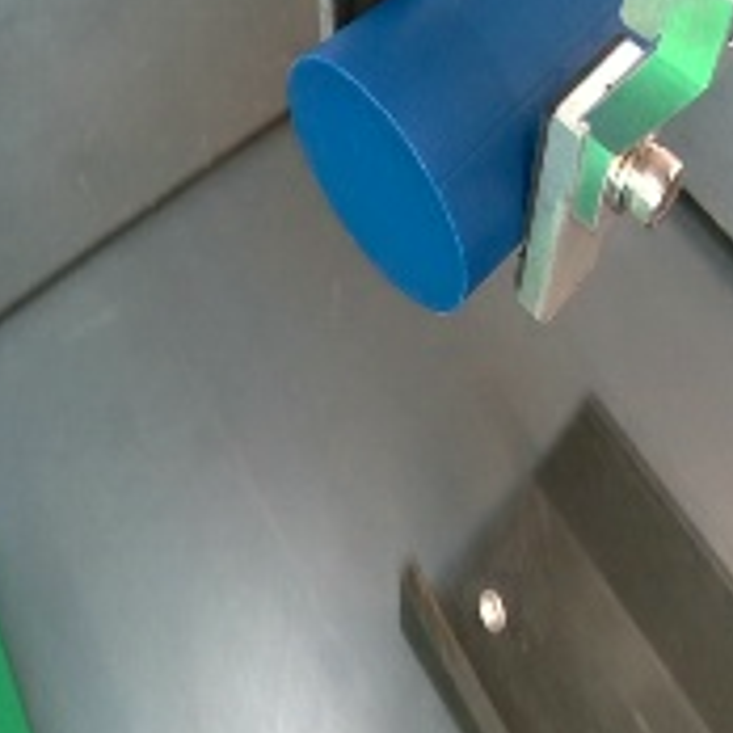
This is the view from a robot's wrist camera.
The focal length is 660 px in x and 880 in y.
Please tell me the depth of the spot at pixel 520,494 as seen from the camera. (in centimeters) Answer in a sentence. In camera coordinates, the spot at pixel 520,494 has a depth of 29.4 cm.
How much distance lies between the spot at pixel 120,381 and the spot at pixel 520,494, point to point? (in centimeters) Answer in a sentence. The Euclidean distance from the spot at pixel 120,381 to the spot at pixel 520,494 measures 19.5 cm.
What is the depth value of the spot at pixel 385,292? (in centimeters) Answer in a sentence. The distance between the lens and the spot at pixel 385,292 is 33.9 cm.
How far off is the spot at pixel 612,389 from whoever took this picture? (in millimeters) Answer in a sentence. The spot at pixel 612,389 sits 316 mm from the camera.
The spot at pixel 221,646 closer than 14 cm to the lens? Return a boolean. false
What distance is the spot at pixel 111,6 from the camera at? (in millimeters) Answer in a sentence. From the lens, the spot at pixel 111,6 is about 325 mm away.
